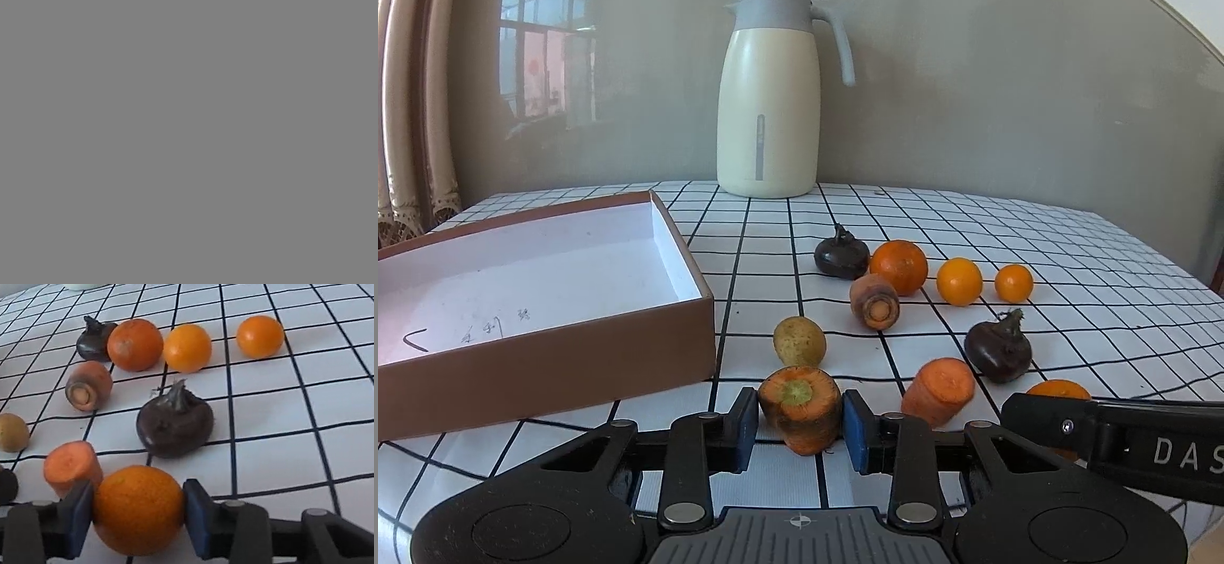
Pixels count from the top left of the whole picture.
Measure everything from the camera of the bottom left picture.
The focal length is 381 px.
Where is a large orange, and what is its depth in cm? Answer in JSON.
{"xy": [139, 508], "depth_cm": 11.9}
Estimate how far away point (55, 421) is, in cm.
27.2
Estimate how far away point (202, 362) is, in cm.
26.3
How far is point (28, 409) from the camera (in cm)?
29.9
